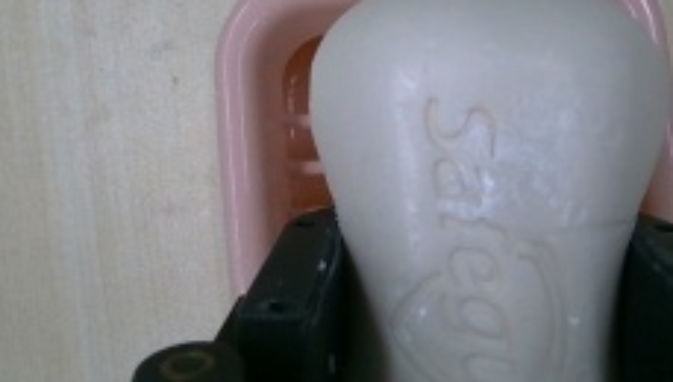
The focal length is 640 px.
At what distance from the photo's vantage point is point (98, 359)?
0.15 metres

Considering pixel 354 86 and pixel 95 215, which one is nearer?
pixel 354 86

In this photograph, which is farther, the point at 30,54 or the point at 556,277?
the point at 30,54

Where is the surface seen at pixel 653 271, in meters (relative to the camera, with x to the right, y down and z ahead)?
(0.038, 0.010, 0.073)

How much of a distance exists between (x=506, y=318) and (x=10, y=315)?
5.12 inches

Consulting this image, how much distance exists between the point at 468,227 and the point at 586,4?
0.03 m

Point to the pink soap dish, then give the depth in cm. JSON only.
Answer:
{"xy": [245, 77], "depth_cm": 12.1}

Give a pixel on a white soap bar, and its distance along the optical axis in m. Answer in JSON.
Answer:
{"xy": [492, 221], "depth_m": 0.072}

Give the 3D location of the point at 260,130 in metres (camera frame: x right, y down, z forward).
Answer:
(-0.014, -0.011, 0.121)

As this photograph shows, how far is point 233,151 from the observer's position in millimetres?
121

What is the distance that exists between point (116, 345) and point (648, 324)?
122mm

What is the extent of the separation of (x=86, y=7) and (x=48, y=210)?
4.9 centimetres

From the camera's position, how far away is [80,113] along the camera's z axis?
0.522 feet

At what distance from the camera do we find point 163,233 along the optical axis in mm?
155

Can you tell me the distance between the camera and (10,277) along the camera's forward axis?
159 millimetres

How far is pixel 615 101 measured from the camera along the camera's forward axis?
0.07 metres

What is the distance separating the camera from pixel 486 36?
7.4 centimetres

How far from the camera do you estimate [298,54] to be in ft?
0.41
